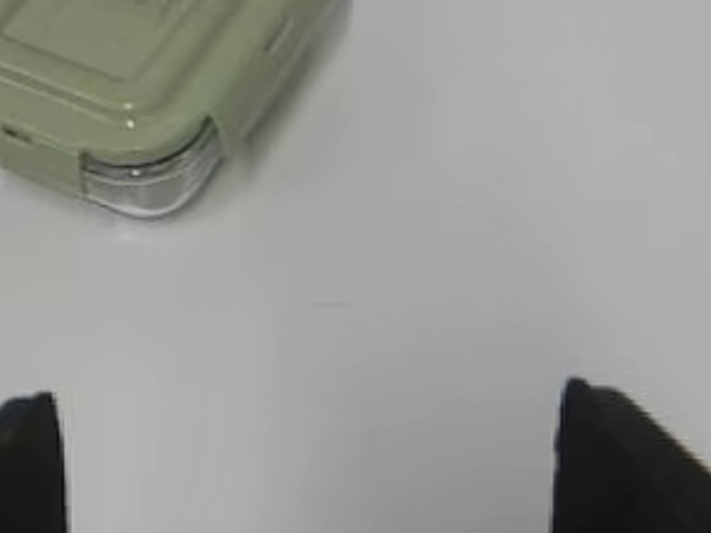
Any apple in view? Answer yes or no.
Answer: No.
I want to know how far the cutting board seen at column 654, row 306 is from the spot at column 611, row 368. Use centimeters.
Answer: There isn't a cutting board in this view.
Given the lunch box seen at column 137, row 16 and the spot at column 573, row 465, return the one closer to the camera.
Answer: The spot at column 573, row 465.
